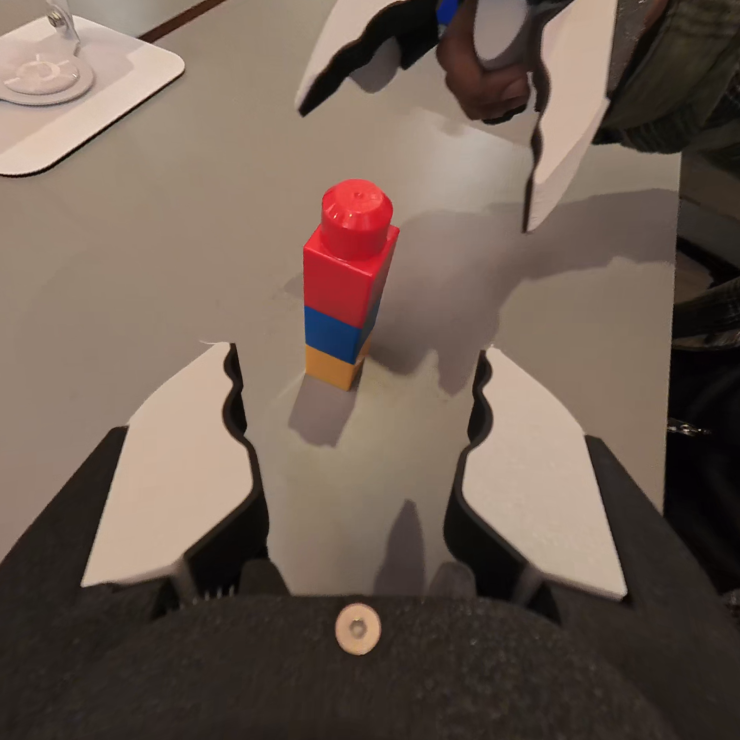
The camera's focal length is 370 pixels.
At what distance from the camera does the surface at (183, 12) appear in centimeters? 43.9cm
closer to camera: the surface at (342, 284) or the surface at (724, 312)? the surface at (342, 284)
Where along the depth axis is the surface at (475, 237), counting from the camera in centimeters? 33.2cm
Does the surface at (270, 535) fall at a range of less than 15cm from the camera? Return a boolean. false
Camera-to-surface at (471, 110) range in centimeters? 24.0cm
